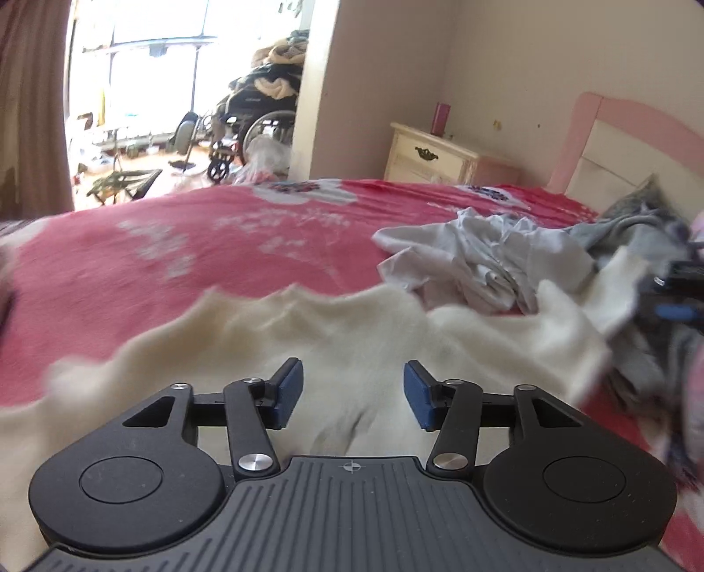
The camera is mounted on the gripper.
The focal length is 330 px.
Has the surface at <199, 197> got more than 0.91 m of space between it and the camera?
No
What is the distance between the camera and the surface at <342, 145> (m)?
The camera is 1.425 m from the surface at <342, 145>.
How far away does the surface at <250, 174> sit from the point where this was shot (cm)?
Its depth is about 149.8 cm.
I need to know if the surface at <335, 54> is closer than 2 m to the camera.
Yes
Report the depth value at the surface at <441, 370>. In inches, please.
About 9.9 in.
